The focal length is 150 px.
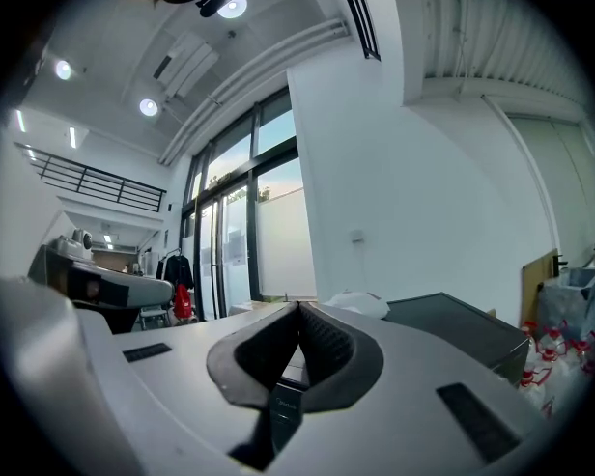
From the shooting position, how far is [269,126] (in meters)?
2.127

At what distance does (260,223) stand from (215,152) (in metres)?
2.479

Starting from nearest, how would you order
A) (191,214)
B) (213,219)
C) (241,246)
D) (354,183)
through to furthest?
(354,183) < (241,246) < (213,219) < (191,214)

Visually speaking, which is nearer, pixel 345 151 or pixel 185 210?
pixel 345 151

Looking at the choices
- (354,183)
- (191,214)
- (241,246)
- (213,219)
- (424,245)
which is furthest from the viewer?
(191,214)

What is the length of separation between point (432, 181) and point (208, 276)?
3.097m

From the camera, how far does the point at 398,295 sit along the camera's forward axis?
85.4 centimetres

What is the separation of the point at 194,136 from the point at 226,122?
1024 millimetres

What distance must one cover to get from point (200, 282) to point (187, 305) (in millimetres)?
489

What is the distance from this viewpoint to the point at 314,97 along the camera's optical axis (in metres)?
1.364

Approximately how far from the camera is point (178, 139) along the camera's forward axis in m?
2.799

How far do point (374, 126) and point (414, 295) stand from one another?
4.711 feet

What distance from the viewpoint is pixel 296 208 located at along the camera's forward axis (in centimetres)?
166.6

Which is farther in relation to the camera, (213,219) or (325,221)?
(213,219)

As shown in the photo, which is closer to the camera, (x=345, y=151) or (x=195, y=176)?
(x=345, y=151)

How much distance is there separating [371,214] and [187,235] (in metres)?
3.550

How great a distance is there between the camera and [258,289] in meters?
1.747

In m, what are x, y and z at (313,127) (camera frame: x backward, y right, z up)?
(-1.313, 0.165, 1.170)

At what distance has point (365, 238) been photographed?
1006 mm

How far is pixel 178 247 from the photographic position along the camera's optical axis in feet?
9.457

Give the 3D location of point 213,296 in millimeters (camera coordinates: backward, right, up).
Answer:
(-2077, -1332, -949)

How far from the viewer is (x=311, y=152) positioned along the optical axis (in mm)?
1291

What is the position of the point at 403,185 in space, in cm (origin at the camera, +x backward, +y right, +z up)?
(-89.8, 78.4, 38.2)
